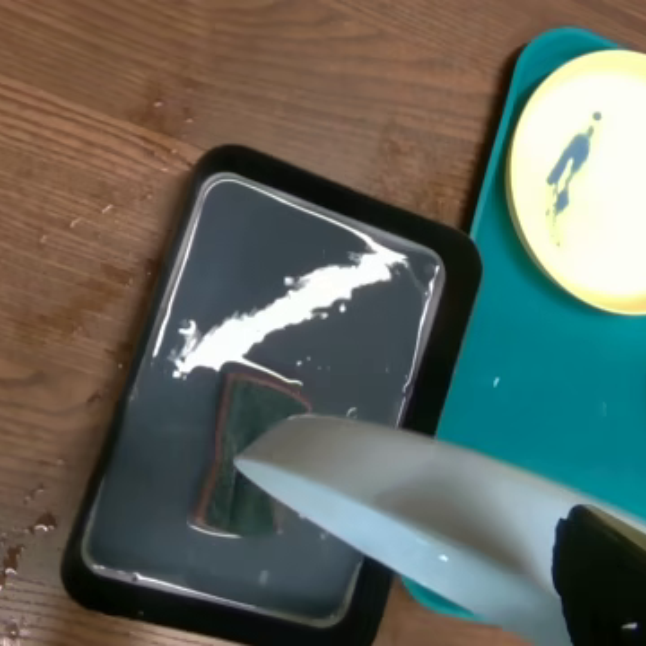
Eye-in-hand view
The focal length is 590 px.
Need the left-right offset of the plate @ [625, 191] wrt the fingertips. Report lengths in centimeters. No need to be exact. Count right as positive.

25

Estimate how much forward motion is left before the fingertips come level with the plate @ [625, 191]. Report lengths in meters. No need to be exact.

0.35

